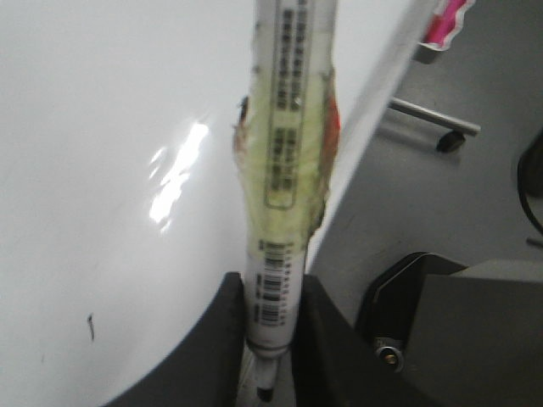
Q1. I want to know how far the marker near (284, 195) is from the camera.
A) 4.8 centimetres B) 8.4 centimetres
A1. B

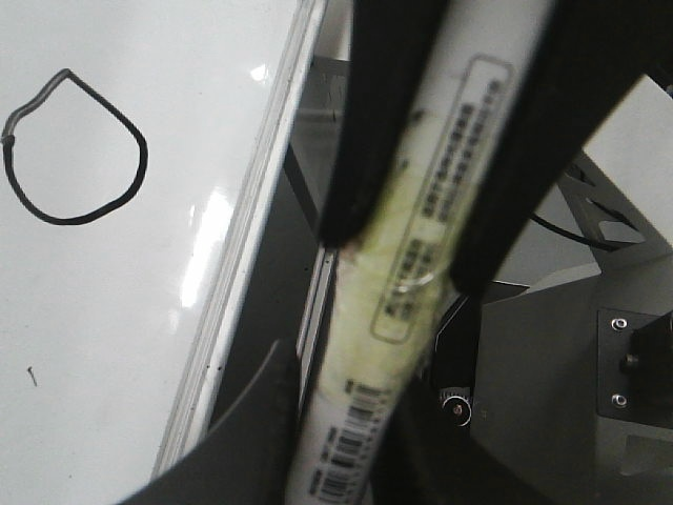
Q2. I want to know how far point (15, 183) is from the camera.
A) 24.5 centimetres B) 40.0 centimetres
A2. A

